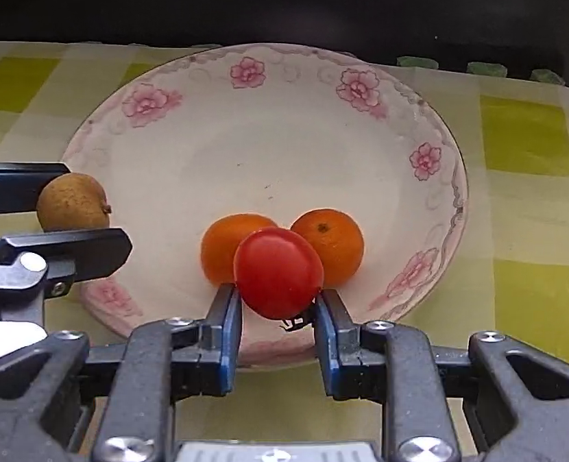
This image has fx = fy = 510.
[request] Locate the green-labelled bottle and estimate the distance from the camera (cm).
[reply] no green-labelled bottle in view
[request] Locate a glossy red cherry tomato and estimate the distance from the camera (cm).
[reply] x=279, y=272, 13.8 centimeters
